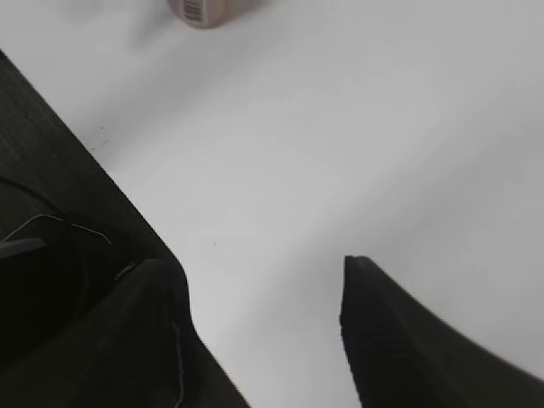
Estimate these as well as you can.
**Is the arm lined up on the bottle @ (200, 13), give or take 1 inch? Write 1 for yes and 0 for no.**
0

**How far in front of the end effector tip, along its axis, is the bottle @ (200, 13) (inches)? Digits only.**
14.9

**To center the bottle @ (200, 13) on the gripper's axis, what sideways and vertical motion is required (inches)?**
left 1.9 and up 2.3

